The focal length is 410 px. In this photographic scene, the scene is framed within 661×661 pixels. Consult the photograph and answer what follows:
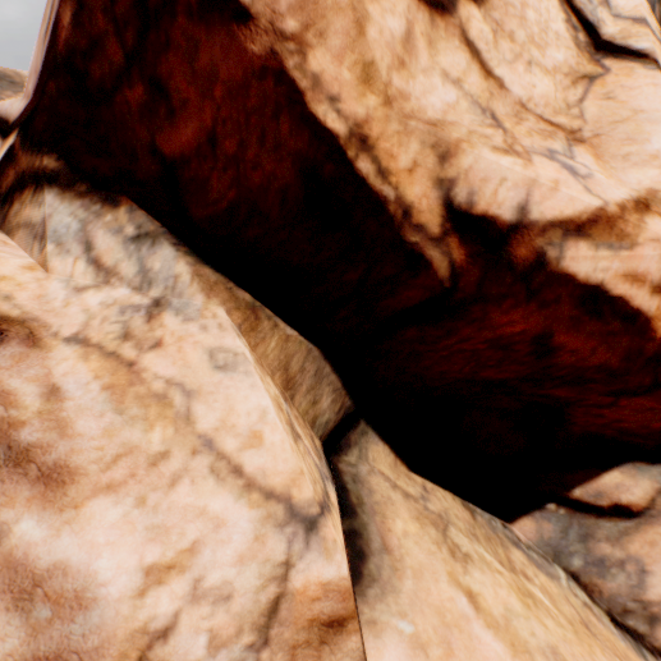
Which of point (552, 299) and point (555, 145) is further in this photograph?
point (555, 145)

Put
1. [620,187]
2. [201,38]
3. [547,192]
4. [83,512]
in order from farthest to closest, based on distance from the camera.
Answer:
1. [620,187]
2. [547,192]
3. [201,38]
4. [83,512]

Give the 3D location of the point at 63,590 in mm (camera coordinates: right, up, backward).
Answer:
(-1719, -1674, -2573)

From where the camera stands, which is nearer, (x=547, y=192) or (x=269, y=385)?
(x=269, y=385)

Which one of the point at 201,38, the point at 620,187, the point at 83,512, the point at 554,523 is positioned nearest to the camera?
the point at 83,512

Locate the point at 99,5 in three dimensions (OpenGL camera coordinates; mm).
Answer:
(-1956, 2738, -3508)

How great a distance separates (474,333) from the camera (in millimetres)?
4706

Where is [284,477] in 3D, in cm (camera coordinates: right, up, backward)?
(-35, -114, -312)

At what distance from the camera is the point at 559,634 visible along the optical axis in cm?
410

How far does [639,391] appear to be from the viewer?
4.70m

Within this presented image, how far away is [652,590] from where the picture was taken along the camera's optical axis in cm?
508

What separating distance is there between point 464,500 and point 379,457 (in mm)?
1536

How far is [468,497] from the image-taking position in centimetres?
592

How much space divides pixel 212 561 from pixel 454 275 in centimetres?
336

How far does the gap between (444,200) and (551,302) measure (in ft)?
5.17

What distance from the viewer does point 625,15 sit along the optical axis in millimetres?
6932

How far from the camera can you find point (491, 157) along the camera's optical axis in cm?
416

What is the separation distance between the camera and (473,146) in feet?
13.8

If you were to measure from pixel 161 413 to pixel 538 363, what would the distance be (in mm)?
4105

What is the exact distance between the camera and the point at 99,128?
4168 millimetres

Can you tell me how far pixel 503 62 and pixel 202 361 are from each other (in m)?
5.10

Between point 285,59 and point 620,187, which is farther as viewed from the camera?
point 620,187

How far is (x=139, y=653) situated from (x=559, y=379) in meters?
4.83
